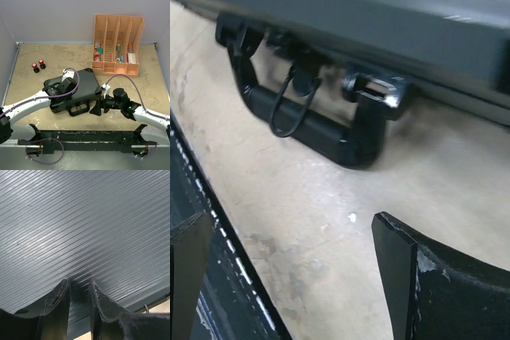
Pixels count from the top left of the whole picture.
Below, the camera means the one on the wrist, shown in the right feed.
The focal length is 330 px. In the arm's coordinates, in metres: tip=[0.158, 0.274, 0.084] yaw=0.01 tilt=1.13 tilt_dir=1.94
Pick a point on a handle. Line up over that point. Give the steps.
Handle: at (323, 138)
Spot straight below the gripper: (364, 217)
Gap right in the picture ≈ -0.016 m
Gap up in the picture ≈ 0.051 m
Picture right, in the arm's axes = (cos(yaw), sin(yaw)) = (cos(0.01), sin(0.01)) = (1.000, 0.010)
Picture up, in the arm's axes = (-sin(yaw), cos(yaw)) = (-0.010, 1.000)
Move = gap right × picture right + gap up × picture up = -0.016 × (1.000, 0.010) + 0.051 × (-0.010, 1.000) = (-0.017, 0.051) m
Target = tip + move = (0.158, 0.274) + (-0.017, 0.051) = (0.141, 0.325) m
Length of the move = √((-0.017)² + 0.051²) = 0.054 m
Lined up already (within 0.02 m)? 0.054 ≥ 0.02, so no
